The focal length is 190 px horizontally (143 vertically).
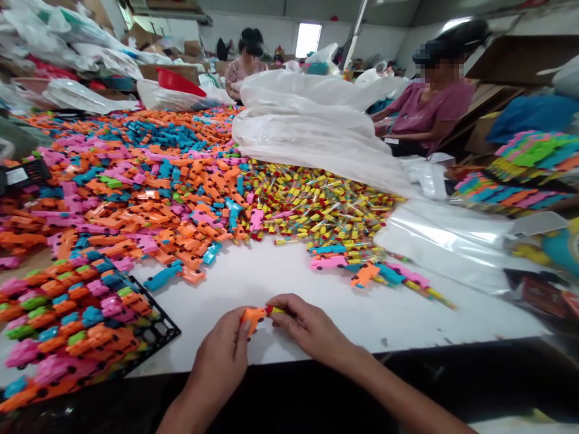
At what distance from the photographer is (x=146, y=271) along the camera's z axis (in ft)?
1.183

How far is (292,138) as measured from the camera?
594mm

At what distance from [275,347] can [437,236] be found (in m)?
0.500

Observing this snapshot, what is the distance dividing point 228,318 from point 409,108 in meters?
1.639

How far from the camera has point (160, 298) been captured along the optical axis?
1.048 feet

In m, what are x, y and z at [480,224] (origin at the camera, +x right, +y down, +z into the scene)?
(0.529, 0.028, 0.609)

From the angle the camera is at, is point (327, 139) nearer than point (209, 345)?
No

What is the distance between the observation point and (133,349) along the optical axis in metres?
0.209

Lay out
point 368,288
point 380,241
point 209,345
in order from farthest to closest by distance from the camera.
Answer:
point 380,241, point 368,288, point 209,345

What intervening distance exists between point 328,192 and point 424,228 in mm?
271

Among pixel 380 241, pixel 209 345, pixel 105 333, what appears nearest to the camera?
pixel 105 333

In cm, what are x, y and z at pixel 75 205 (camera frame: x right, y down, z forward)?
(-51.0, -3.7, 39.8)

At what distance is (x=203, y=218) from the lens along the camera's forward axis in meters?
0.427

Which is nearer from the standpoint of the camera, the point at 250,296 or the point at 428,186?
the point at 250,296

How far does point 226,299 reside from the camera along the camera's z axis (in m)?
0.341

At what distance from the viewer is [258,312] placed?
0.279 m

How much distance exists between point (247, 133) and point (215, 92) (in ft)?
4.729

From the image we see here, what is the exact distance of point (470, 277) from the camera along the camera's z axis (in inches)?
17.97

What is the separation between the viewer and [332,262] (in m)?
0.420

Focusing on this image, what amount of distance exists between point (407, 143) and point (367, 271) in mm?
927

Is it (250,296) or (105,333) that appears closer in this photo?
(105,333)

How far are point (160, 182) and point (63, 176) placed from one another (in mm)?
245

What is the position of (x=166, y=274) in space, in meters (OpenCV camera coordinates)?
(-0.235, 0.146, 0.337)
